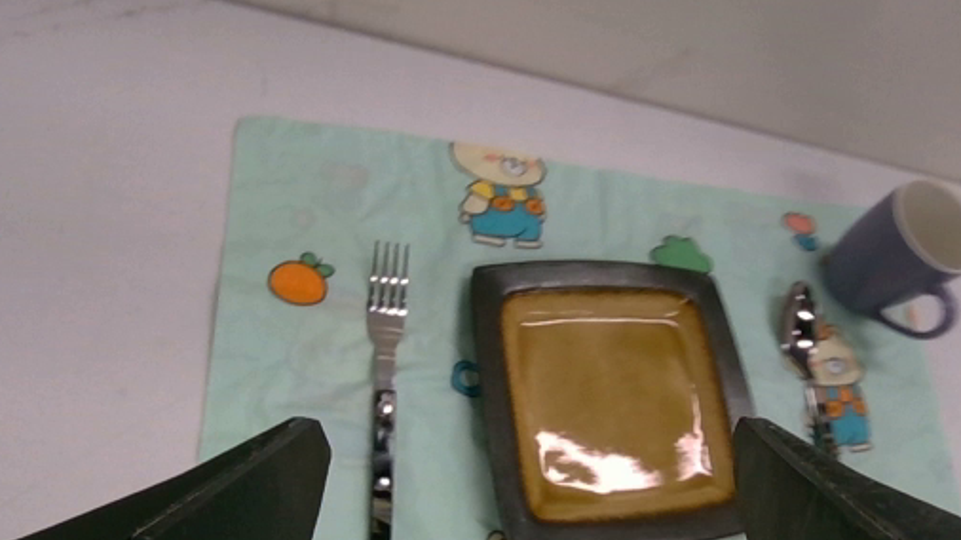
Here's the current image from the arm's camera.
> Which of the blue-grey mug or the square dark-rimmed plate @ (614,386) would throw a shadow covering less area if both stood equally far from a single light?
The blue-grey mug.
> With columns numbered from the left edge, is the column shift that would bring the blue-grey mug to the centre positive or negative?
Negative.
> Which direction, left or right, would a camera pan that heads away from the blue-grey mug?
Left.
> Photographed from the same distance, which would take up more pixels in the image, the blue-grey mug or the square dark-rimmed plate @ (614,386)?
The square dark-rimmed plate.
